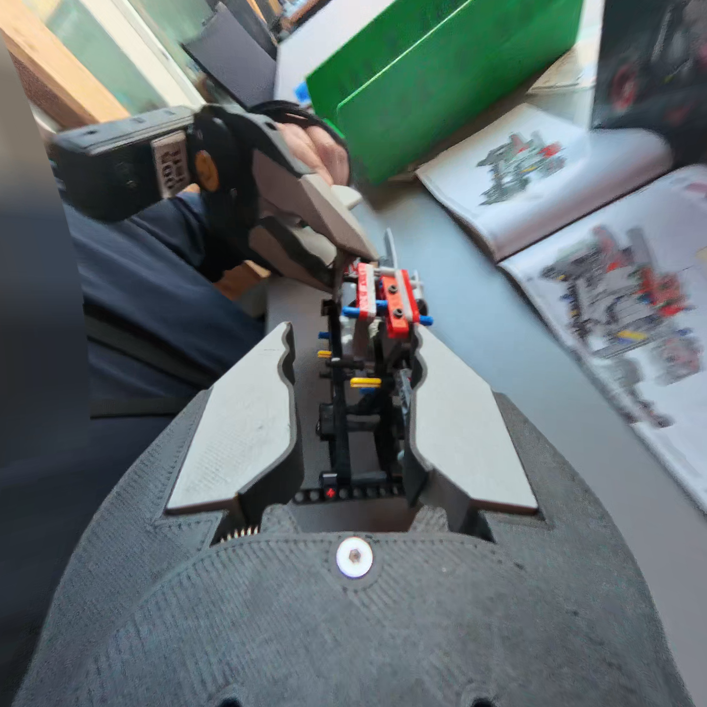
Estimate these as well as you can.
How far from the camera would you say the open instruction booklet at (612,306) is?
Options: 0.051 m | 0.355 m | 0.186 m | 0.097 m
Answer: 0.186 m
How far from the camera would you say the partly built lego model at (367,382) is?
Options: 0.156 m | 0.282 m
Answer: 0.156 m
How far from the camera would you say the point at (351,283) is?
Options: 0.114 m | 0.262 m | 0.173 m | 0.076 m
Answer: 0.173 m
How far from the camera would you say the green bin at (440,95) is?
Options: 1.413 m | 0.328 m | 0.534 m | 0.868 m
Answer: 0.328 m
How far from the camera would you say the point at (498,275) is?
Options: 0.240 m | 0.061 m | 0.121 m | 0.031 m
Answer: 0.240 m
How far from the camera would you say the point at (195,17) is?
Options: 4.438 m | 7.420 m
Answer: 4.438 m
